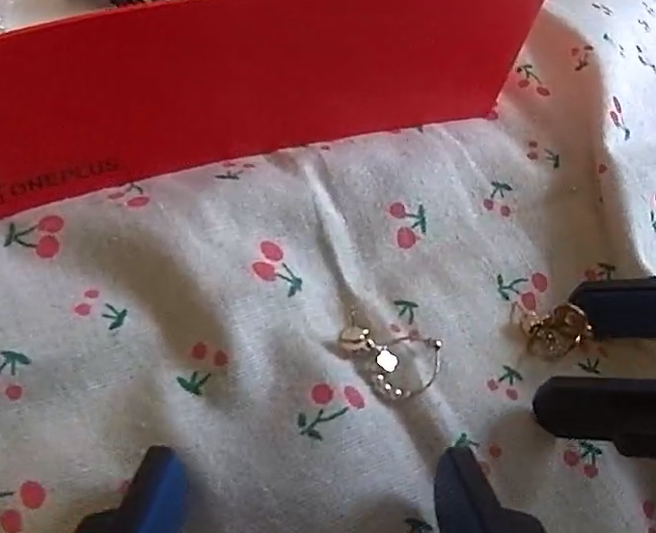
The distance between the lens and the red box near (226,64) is 14 cm.
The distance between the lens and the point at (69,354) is 13 cm.
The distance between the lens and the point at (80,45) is 12 cm.
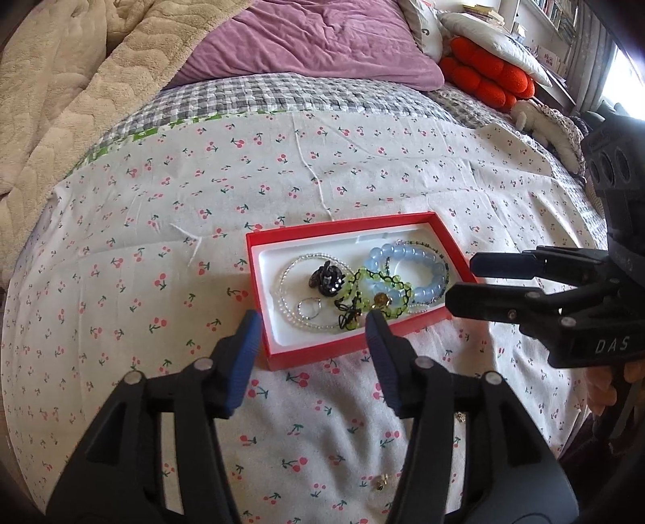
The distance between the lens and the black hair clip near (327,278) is 17 cm.
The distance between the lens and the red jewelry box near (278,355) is 14 cm.
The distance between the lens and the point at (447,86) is 60 cm.
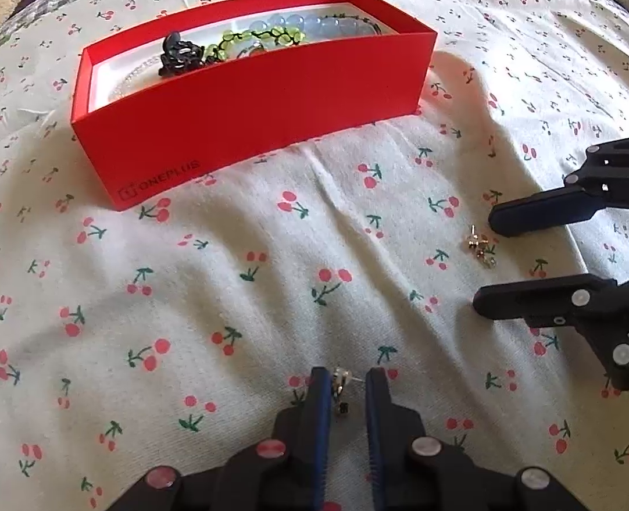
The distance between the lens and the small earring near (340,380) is 12 cm.
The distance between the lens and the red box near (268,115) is 16 cm.
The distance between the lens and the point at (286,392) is 12 cm.
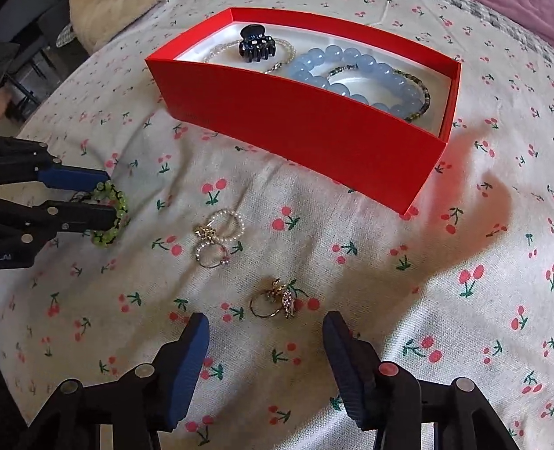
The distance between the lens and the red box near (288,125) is 13 cm.
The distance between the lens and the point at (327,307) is 12 cm.
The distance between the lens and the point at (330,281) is 12 cm.
